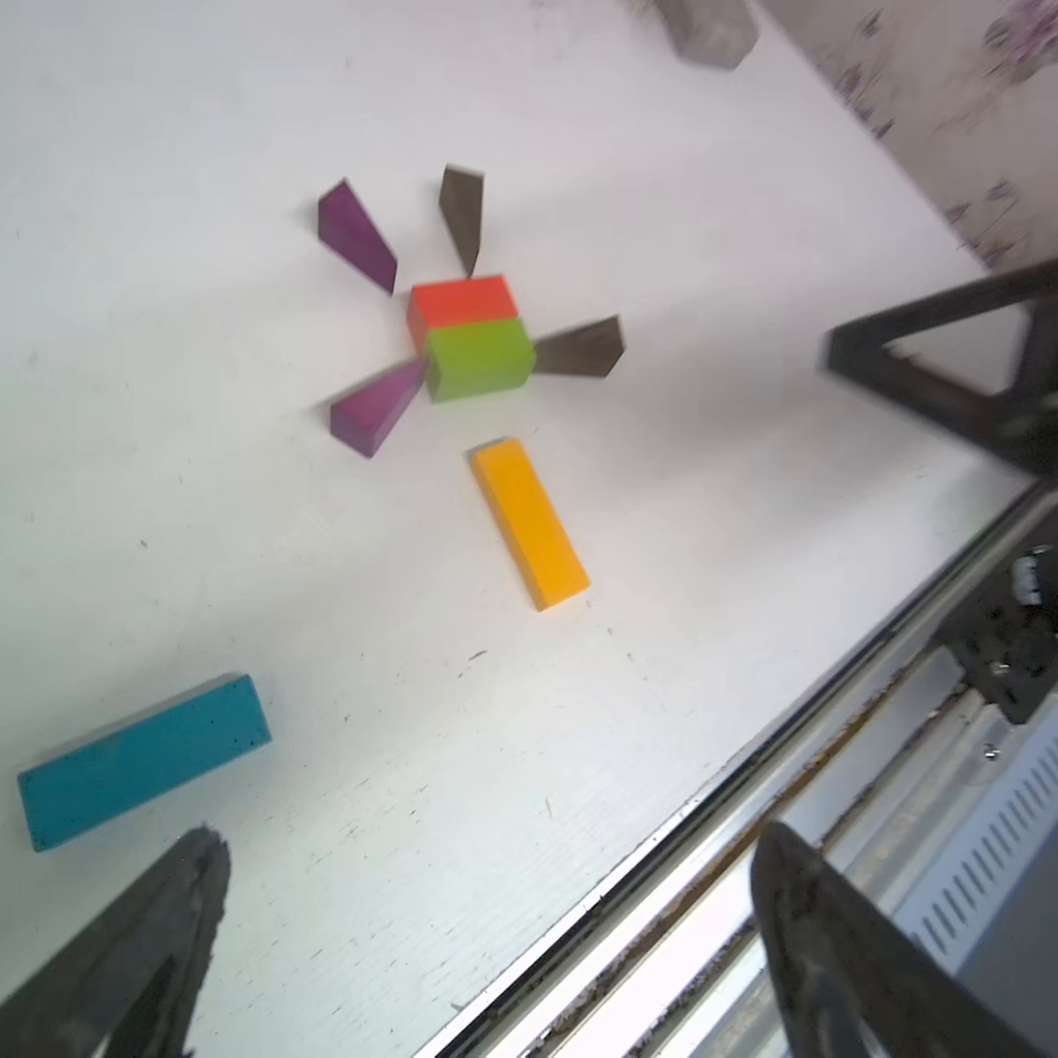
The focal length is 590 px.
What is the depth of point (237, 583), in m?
0.290
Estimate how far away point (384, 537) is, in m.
0.318
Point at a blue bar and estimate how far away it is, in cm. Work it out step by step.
Pixel: (143, 763)
Edge pixels: (122, 720), (158, 796)
Size in pixels = sqrt((158 - 122)**2 + (796 - 720)**2) = 84 px
Physical size ~ 3.3 cm
Depth = focal length * physical size / size in pixels = 590 * 3.3 / 84 = 23.2 cm
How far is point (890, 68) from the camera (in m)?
0.638
